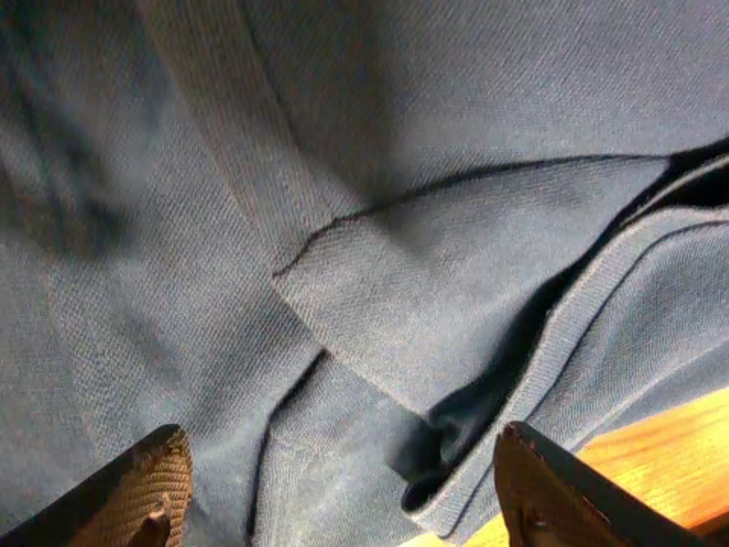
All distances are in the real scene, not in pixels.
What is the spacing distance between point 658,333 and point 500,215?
8.3cm

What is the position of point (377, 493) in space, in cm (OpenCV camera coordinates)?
(0.5, 8.9, 20.0)

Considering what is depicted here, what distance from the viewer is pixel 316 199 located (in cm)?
13.5

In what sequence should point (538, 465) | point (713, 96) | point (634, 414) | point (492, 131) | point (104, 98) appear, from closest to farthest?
point (538, 465) → point (104, 98) → point (492, 131) → point (713, 96) → point (634, 414)

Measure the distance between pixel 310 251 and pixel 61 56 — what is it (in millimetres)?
74

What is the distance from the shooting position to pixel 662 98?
0.507 ft

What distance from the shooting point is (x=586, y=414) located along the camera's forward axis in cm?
18.2

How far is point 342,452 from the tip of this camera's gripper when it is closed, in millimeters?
92

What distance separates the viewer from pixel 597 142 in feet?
0.498

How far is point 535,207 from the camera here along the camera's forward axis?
0.147m

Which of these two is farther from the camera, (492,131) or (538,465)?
(492,131)

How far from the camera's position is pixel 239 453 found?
6.47 inches

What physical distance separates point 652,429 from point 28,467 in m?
0.278

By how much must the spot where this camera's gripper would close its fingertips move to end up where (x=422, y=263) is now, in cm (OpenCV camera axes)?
(2.2, -3.7, 5.1)

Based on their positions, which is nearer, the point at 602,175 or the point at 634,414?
the point at 602,175

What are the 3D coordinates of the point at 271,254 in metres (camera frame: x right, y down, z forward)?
(-0.026, -0.005, 0.138)

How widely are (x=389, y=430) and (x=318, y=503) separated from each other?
0.133 feet

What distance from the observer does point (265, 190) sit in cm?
13.0

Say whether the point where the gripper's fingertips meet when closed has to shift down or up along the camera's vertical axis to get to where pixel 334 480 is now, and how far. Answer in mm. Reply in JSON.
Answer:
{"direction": "down", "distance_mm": 45}

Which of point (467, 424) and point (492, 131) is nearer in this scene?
point (492, 131)

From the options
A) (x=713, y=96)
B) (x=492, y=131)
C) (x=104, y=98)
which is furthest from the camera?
(x=713, y=96)

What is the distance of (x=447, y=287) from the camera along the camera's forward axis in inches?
5.92

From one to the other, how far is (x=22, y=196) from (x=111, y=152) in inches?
0.88

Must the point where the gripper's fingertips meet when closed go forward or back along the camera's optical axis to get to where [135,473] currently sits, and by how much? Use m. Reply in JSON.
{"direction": "back", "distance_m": 0.024}

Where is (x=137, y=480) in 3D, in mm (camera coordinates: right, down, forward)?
(-34, 31, 71)

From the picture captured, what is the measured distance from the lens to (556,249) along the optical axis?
158mm

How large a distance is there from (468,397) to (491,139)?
93 mm
